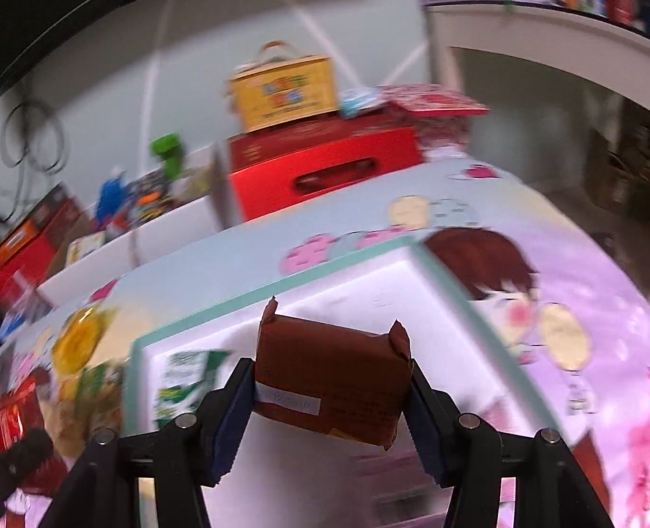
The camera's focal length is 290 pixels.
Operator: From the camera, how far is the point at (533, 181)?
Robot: Maybe 39.8 inches.
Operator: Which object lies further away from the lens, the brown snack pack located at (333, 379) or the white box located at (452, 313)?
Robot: The white box is more distant.
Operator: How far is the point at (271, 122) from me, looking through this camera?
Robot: Close to 21.7 inches.
